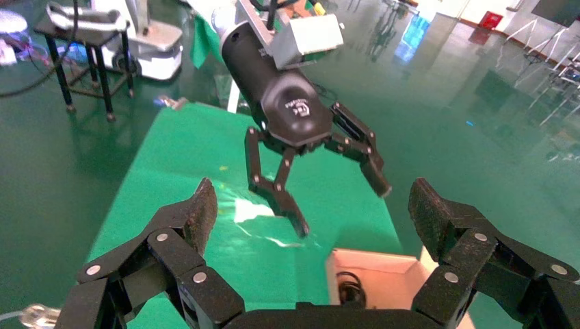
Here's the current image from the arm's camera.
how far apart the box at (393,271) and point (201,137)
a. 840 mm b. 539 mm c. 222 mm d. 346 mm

b.

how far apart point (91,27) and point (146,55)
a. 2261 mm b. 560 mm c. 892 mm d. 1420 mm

b.

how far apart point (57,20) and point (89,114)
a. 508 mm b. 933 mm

a.

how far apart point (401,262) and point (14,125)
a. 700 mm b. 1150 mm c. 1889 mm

c.

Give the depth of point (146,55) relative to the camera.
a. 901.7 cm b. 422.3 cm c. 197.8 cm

c.

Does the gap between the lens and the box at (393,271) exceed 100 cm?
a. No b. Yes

a.

